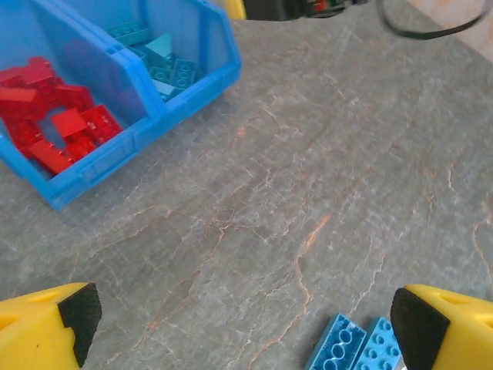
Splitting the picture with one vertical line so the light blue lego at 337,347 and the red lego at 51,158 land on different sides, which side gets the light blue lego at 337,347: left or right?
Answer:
right
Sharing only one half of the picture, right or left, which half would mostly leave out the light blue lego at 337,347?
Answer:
left
